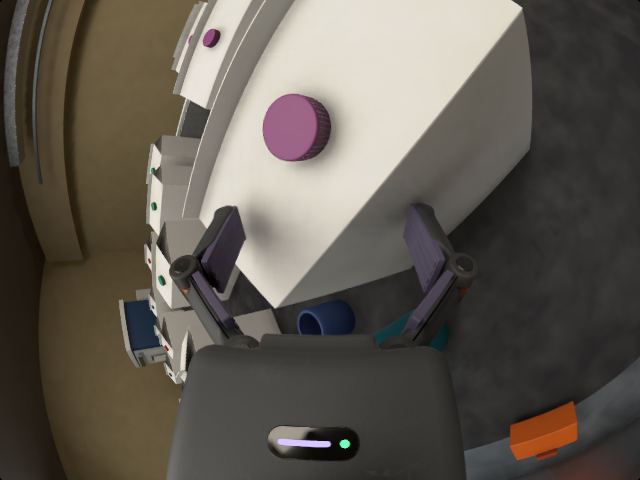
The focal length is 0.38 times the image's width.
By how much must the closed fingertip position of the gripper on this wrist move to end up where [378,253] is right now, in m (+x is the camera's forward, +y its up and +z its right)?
(0.035, -0.021, 0.041)

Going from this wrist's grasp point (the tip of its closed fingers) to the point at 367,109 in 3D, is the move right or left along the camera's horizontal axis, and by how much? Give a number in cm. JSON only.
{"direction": "right", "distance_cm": 1.8}

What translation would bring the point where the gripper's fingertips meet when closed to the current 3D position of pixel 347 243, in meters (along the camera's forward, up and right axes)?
(-0.007, -0.014, 0.013)

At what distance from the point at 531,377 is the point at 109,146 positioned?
4.921 m

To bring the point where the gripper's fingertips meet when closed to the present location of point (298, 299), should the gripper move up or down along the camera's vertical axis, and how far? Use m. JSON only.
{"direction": "down", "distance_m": 0.055}

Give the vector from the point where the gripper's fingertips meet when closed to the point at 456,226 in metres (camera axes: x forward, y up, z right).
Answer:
(0.118, 0.004, 0.160)

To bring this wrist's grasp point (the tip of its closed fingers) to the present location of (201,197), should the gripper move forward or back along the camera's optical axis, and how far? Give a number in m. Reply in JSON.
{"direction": "forward", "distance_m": 0.026}

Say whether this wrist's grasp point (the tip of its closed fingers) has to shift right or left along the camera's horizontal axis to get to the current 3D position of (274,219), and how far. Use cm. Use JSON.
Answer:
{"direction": "left", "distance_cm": 2.8}

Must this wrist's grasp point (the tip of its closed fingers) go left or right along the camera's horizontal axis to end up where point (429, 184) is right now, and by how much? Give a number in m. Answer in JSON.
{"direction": "right", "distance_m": 0.058}

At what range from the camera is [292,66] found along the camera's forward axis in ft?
0.315

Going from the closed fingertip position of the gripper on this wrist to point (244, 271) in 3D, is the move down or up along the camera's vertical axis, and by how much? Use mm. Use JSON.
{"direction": "down", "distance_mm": 34}

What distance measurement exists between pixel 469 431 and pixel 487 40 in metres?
0.422

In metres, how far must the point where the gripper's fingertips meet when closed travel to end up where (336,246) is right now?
0.019

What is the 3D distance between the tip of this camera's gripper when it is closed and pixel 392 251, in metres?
0.078

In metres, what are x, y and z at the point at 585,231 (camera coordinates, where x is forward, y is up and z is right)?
(0.139, 0.009, 0.277)

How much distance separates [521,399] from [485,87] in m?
0.341

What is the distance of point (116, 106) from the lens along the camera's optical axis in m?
2.366

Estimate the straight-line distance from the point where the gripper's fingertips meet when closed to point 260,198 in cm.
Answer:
3.8

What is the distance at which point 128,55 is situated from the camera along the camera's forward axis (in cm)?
191.1

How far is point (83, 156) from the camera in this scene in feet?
8.169
